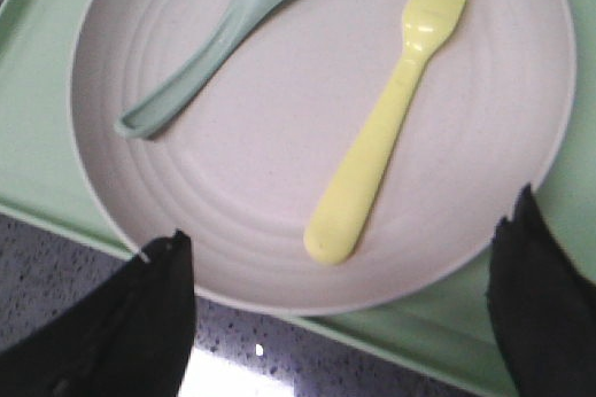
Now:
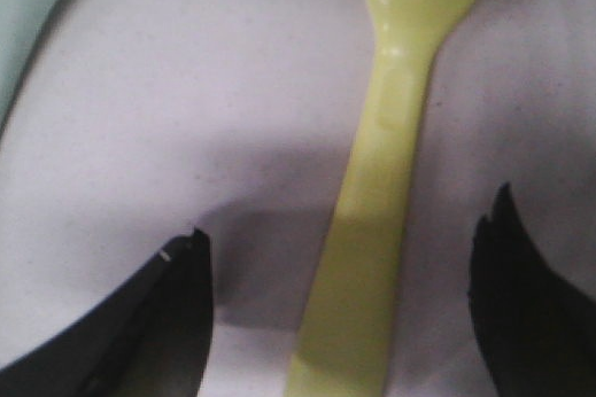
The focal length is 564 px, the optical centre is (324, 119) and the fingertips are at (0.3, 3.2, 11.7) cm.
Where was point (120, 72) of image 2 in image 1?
[287, 45]
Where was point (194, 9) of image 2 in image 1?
[327, 27]
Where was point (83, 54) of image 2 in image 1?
[274, 36]
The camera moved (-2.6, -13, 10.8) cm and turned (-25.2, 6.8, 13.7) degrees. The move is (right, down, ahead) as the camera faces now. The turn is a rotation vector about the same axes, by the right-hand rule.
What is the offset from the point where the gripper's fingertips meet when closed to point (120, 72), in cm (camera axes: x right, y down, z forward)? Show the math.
Same point in image 1: (287, 45)
Lens distortion: small
Corrected for the turn = (287, 45) rotated by (25.2, -6.8, -13.7) degrees = (152, -221)
Shift in y = -221 - 72 = -293 px
Pixels from centre = -221 - 119 = -340 px
Depth = (focal length * move down - pixels from centre * move ahead) / shift = (564 * (-13) - (-340) * 10.8) / (-293) = (-7332 - (-3672)) / (-293) = -3660 / (-293) = 12.5 cm
Right of the camera = (x - centre x) * depth / focal length = (120 - 324) * 12.5 / 564 = -4.5 cm
Down from the camera = (y - centre y) * depth / focal length = (72 - 119) * 12.5 / 564 = -1.0 cm
Offset = (right, down, depth) - fingertips = (-4.5, -1.0, 12.5) - (0.3, 3.2, 11.7) = (-4.8, -4.2, 0.8) cm
Is that point where the fingertips would close? no
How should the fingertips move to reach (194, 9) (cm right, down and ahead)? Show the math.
Same point in image 1: (327, 27)
Lens distortion: small
Corrected for the turn = (327, 27) rotated by (25.2, -6.8, -13.7) degrees = (193, -257)
Shift in y = -257 - 9 = -266 px
Pixels from centre = -257 - 119 = -376 px
Depth = (focal length * move down - pixels from centre * move ahead) / shift = (564 * (-13) - (-376) * 10.8) / (-266) = (-7332 - (-4060.8)) / (-266) = -3271.2 / (-266) = 12.3 cm
Right of the camera = (x - centre x) * depth / focal length = (194 - 324) * 12.3 / 564 = -2.8 cm
Down from the camera = (y - centre y) * depth / focal length = (9 - 119) * 12.3 / 564 = -2.4 cm
Offset = (right, down, depth) - fingertips = (-2.8, -2.4, 12.3) - (0.3, 3.2, 11.7) = (-3.1, -5.6, 0.6) cm
Is that point where the fingertips would close? no
